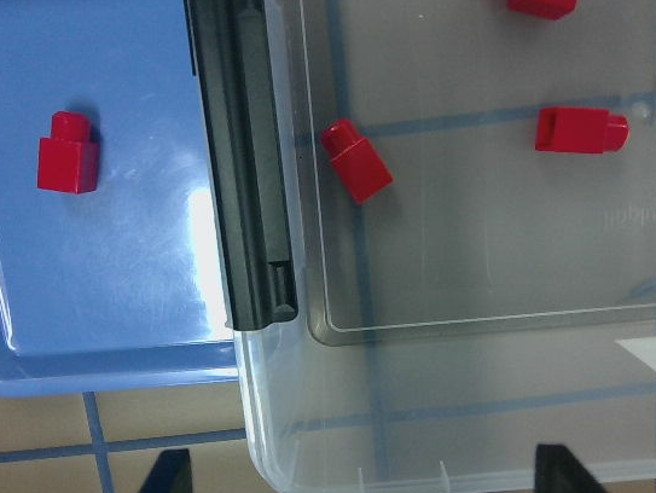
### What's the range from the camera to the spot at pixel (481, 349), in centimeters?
46.0cm

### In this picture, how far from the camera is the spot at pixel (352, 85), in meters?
0.423m

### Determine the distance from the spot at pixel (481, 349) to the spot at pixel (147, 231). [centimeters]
28.6cm

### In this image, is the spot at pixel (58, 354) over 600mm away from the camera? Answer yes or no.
no

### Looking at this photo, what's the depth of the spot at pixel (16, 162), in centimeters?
43.3cm

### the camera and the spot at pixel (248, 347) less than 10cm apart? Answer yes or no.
no

